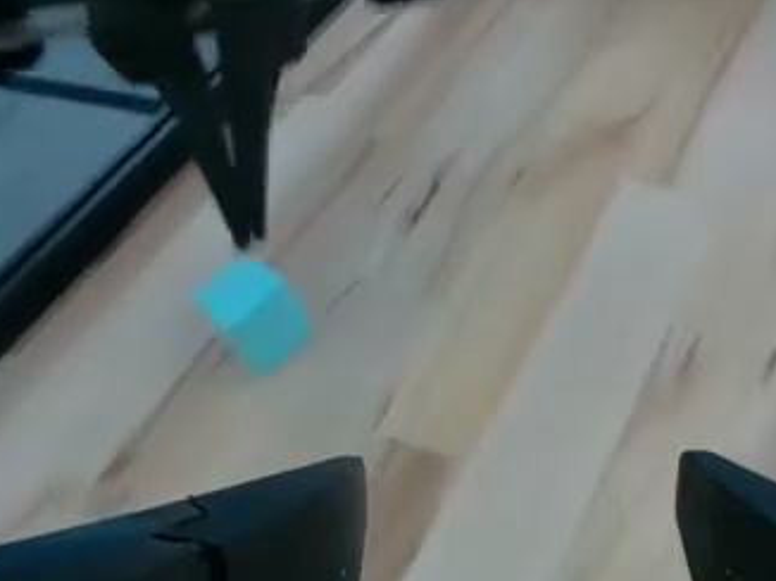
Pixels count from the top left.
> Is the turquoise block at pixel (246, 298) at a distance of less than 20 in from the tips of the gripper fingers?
yes
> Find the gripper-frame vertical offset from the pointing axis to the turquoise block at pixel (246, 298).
1.0 in down
